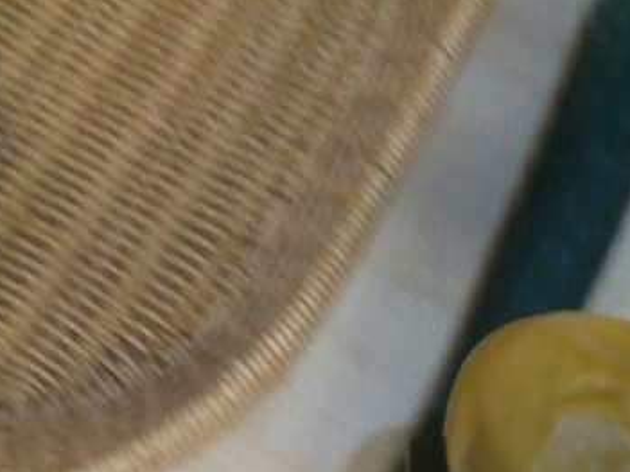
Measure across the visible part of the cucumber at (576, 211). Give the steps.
Real size ~ 3.5 cm
Opposite edges: (521, 189), (616, 227)
Size in pixels = sqrt((616 - 521)**2 + (227 - 189)**2) = 102 px
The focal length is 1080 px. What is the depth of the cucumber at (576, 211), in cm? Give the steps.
Depth = focal length * real size / size in pixels = 1080 * 3.5 / 102 = 37.1 cm
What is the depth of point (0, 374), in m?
0.38
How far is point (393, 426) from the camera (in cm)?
37.0
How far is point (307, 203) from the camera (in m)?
0.39
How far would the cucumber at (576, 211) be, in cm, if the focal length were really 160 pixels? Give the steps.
Depth = focal length * real size / size in pixels = 160 * 3.5 / 102 = 5.5 cm
